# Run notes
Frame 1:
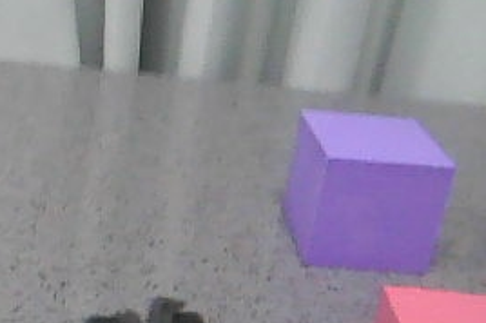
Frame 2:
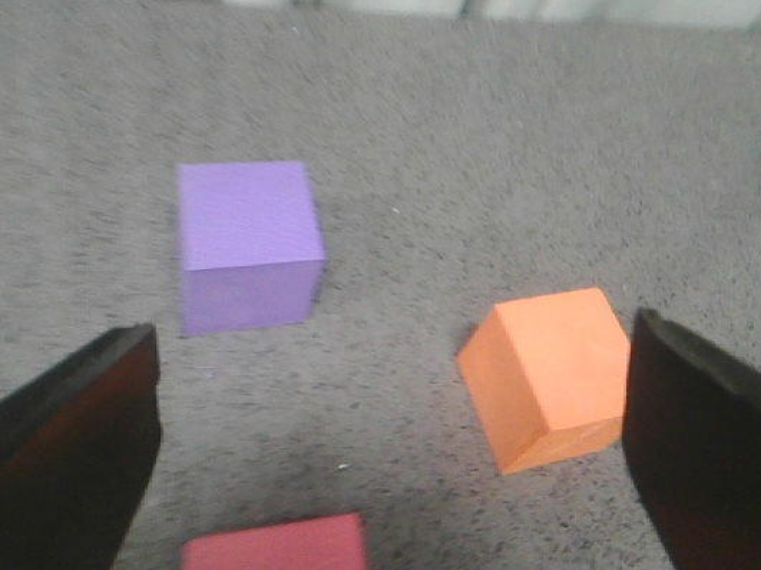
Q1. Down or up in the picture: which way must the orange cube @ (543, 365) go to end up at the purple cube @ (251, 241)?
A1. up

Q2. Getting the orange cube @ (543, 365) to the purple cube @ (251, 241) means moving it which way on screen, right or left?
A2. left

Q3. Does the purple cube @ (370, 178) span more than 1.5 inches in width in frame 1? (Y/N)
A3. Y

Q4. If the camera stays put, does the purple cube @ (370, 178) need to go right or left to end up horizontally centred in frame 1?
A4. left

